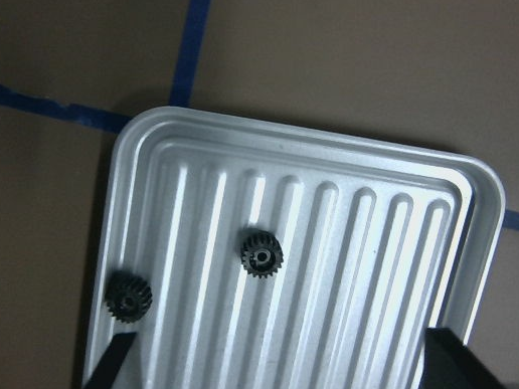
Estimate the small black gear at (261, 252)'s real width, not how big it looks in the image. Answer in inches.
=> Something like 0.8 inches.
